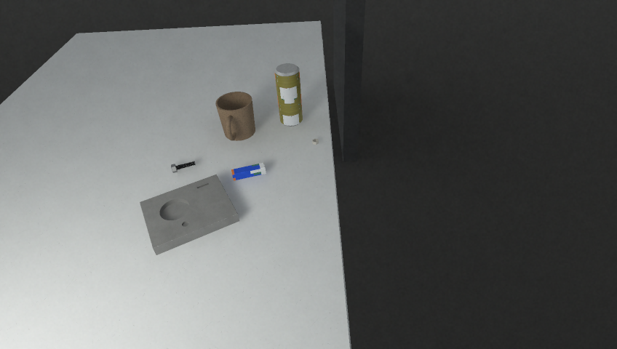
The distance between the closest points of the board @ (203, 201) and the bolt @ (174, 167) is 6.5 cm.
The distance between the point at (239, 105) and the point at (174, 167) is 20.7 cm.
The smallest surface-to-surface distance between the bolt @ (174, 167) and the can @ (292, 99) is 21.8 cm.
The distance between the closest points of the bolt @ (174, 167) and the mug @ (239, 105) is 8.4 cm.
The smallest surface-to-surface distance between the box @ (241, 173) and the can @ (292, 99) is 14.8 cm.
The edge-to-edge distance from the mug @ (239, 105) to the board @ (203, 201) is 9.7 cm.
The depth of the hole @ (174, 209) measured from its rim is 0.9 cm.
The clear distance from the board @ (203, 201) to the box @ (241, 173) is 2.7 cm.
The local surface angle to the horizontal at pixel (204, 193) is 0 deg.
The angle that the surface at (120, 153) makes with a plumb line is 90 deg.
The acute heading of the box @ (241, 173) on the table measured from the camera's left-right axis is 16 deg.
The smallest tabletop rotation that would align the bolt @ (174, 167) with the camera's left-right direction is 21 deg.
